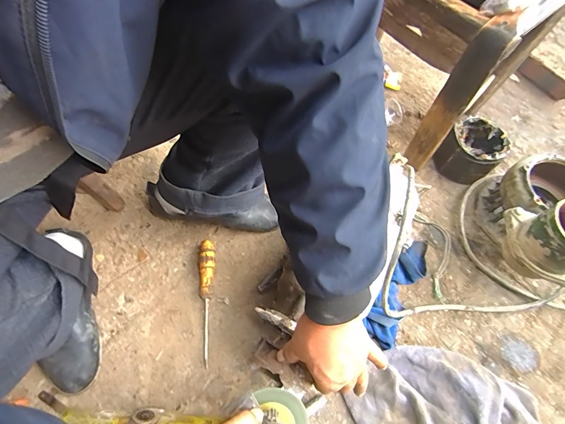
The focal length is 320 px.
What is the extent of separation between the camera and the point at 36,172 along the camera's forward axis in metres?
0.265

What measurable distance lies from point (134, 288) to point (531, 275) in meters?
0.687

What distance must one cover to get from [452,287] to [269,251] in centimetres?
36.2

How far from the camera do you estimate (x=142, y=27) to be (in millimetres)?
210

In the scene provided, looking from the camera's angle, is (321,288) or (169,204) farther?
(169,204)

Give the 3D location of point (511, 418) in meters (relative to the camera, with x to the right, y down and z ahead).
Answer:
(0.348, 0.314, 0.482)

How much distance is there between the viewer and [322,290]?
28.6 centimetres

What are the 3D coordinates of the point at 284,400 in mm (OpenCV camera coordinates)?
(3, 248, 417)

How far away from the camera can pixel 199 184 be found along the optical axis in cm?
50.3

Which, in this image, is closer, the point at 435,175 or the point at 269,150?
the point at 269,150

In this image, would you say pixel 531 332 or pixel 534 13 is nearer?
pixel 534 13

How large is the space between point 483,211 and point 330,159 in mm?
602

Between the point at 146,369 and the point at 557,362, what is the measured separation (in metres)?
0.715

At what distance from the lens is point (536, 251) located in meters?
0.492

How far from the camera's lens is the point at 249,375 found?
0.528 m

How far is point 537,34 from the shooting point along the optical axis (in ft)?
2.040

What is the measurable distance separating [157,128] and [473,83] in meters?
0.511

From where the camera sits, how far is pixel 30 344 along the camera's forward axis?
39.4cm

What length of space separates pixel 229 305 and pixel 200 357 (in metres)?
0.097

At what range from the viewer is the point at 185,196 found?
1.682 ft

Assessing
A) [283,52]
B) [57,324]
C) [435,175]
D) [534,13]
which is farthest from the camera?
[435,175]

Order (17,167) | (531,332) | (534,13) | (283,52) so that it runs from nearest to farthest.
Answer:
(283,52) < (17,167) < (534,13) < (531,332)

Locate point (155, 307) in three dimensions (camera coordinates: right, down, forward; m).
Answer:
(-0.230, 0.172, 0.570)
